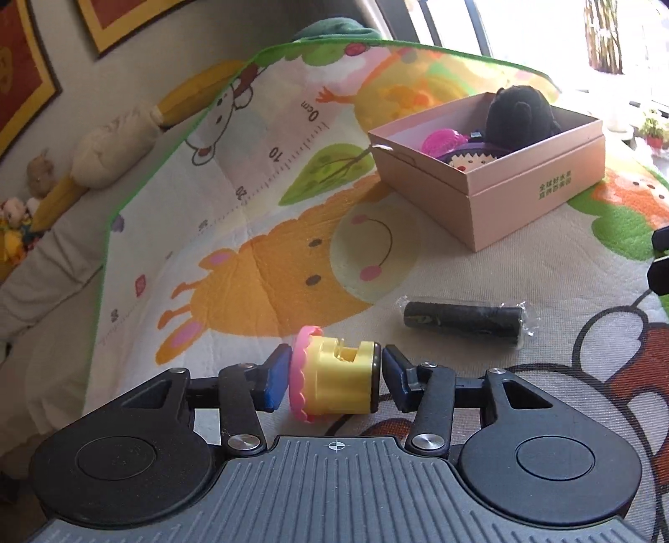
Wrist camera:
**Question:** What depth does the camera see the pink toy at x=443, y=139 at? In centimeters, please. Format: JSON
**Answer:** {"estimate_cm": 32.1}

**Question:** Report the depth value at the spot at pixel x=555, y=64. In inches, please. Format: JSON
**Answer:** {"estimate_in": 61.5}

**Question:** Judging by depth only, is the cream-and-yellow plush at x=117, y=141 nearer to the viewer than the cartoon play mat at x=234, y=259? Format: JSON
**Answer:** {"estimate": false}

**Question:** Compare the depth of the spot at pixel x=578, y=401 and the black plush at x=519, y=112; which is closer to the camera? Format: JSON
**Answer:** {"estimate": "spot at pixel x=578, y=401"}

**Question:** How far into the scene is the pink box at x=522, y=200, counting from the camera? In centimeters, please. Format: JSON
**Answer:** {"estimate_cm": 21.3}

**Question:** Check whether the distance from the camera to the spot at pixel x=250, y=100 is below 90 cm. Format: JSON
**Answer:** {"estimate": true}

